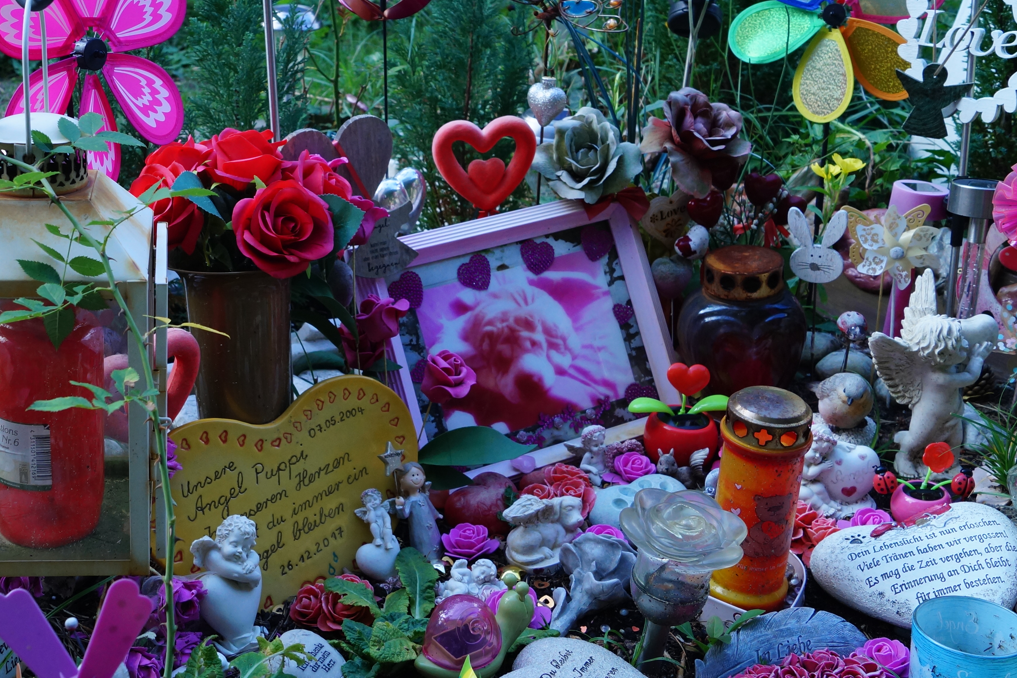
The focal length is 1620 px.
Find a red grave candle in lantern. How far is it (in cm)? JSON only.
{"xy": [45, 441], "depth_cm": 99.0}
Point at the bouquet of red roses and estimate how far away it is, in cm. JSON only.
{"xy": [254, 206], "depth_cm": 115.5}
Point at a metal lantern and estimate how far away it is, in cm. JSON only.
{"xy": [10, 367], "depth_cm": 98.5}
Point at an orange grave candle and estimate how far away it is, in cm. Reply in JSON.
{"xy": [760, 490], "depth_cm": 119.8}
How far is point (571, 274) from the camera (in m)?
1.489
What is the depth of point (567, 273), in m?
1.488
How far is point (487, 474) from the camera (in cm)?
134.9
